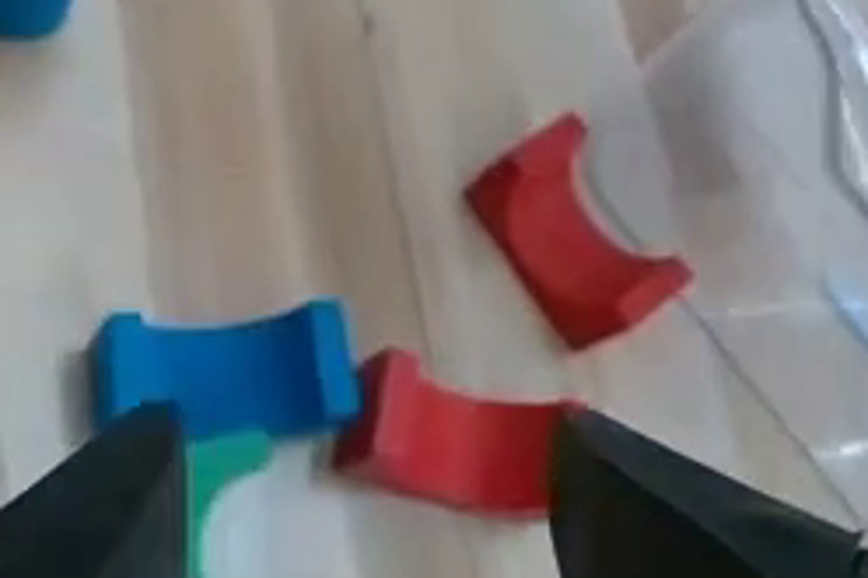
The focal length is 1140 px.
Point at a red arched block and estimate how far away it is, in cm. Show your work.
Location: (456, 436)
Opposite edges: (433, 503), (468, 397)
Apparent size = sqrt((468 - 433)**2 + (503 - 397)**2) = 112 px
Actual size ~ 3.0 cm
Distance from the camera = focal length * actual size / apparent size = 1140 * 3.0 / 112 = 30.5 cm
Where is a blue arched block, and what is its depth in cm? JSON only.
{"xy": [225, 366], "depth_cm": 29.2}
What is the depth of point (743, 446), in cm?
34.7
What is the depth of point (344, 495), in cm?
30.2
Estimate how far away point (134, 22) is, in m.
0.33
